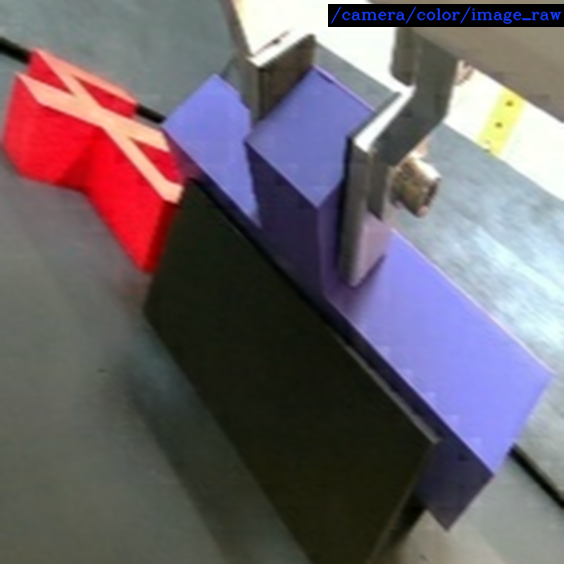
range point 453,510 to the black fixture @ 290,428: 6.1 cm
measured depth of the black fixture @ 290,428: 14.4 cm
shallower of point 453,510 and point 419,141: Point 419,141
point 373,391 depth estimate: 12.9 cm
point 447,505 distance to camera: 14.9 cm
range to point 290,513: 14.2 cm
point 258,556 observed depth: 12.7 cm
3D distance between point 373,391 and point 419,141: 5.4 cm
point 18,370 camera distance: 13.1 cm
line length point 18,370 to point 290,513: 8.9 cm
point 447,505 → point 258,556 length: 6.7 cm
